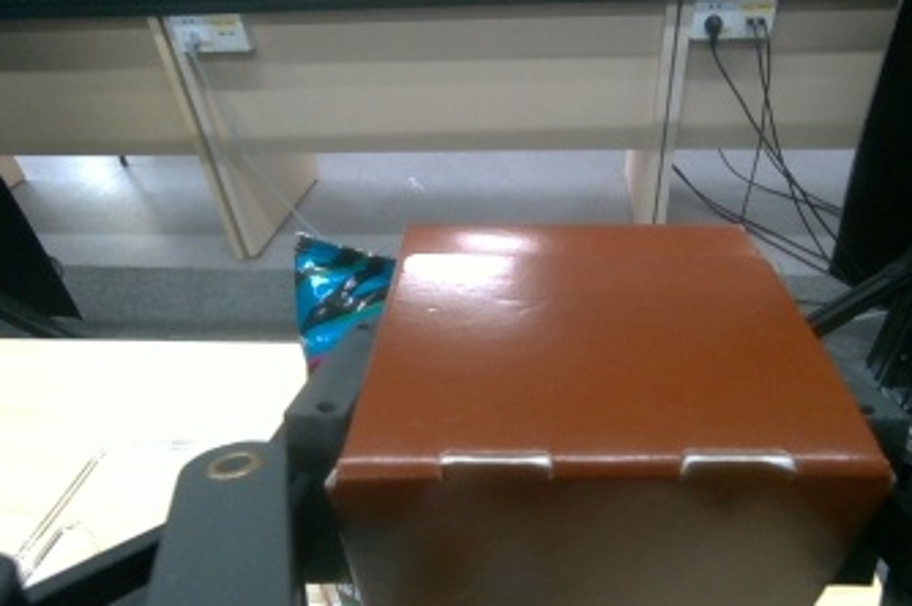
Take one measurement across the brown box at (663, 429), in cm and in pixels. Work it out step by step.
Physical span ~ 5.9 cm
Endpoints: (348, 429), (869, 429)
Apparent span = 869 - 348 = 521 px
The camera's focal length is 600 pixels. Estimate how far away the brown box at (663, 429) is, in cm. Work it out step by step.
Distance = focal length * physical span / apparent span = 600 * 5.9 / 521 = 6.8 cm
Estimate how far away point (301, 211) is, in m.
1.967
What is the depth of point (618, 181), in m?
2.043
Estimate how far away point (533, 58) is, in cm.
135.5
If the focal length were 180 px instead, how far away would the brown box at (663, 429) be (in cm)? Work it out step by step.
Distance = focal length * physical span / apparent span = 180 * 5.9 / 521 = 2.0 cm
